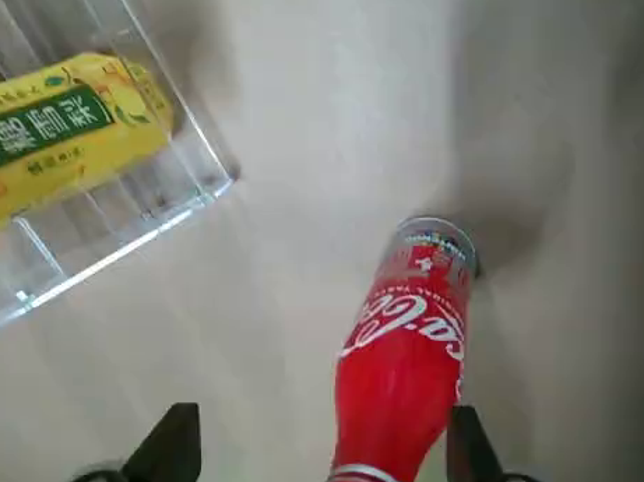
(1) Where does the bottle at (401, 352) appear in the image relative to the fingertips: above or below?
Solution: above
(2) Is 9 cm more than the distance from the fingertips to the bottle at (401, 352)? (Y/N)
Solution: Y
